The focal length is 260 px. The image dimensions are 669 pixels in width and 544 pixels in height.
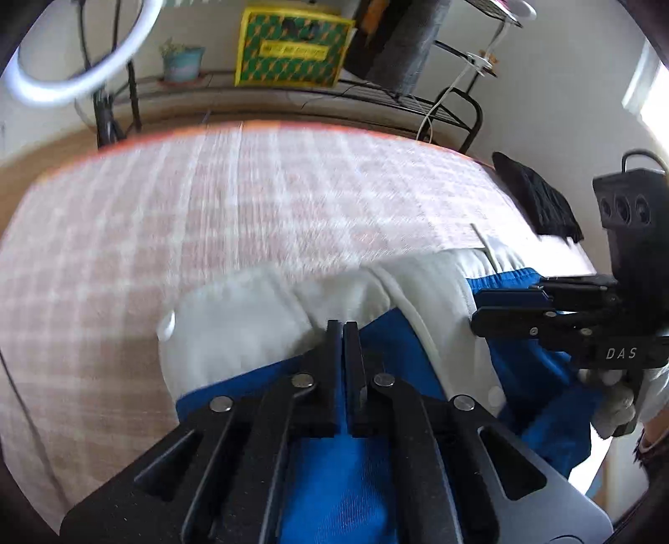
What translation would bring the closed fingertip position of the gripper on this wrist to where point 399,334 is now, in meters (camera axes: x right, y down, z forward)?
(0.034, 0.003, 0.001)

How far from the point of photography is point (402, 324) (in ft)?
0.442

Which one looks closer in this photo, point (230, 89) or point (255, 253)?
point (255, 253)

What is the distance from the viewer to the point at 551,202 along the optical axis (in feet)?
1.343

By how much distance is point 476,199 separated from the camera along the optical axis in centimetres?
35.0

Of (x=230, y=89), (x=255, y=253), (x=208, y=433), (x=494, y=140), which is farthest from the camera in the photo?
(x=494, y=140)

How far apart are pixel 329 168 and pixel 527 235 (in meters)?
0.342

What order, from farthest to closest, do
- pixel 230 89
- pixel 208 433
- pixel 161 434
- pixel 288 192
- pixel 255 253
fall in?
pixel 230 89, pixel 288 192, pixel 255 253, pixel 161 434, pixel 208 433

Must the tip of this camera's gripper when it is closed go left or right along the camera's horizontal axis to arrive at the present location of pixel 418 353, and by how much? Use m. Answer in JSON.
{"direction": "right", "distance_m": 0.043}

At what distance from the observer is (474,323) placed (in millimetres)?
135

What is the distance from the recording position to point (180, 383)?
0.104 m

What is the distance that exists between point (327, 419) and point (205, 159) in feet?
0.985

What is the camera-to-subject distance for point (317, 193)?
0.258 metres

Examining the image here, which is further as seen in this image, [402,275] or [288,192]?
[288,192]

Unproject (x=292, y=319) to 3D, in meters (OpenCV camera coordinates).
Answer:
(-0.025, 0.031, 0.144)

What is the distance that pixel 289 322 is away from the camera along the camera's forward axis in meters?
0.143

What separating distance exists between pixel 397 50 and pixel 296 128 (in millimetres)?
511

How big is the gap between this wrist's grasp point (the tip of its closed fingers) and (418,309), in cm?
4.9

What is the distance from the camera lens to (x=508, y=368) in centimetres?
13.2

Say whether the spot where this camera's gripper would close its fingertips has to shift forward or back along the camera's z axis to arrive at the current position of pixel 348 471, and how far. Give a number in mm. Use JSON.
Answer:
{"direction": "back", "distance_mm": 47}

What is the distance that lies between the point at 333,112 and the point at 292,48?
528 mm

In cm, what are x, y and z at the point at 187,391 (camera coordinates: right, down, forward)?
(-7.4, 6.3, 10.2)

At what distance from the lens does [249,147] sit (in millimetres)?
287

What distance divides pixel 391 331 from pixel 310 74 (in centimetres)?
82.6

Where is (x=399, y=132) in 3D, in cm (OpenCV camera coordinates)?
(31.9, -67.2, 116.0)

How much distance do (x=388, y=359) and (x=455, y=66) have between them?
4.797 ft

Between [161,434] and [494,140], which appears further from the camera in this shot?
[494,140]
